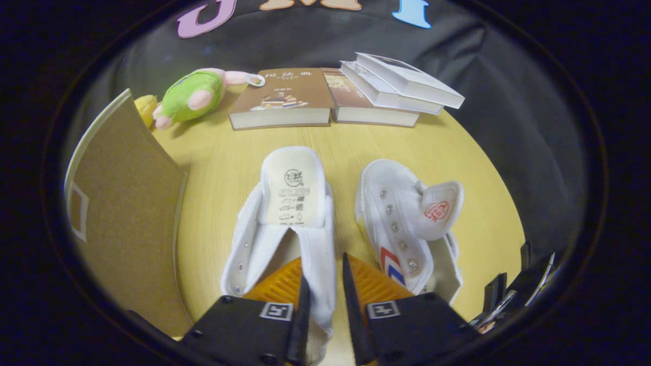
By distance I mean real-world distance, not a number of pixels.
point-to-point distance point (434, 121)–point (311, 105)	306 mm.
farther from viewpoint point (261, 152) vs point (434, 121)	Point (434, 121).
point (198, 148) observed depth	243 mm.
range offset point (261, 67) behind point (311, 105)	257 mm.
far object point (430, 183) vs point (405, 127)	Point (405, 127).
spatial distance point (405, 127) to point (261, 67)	602 mm.
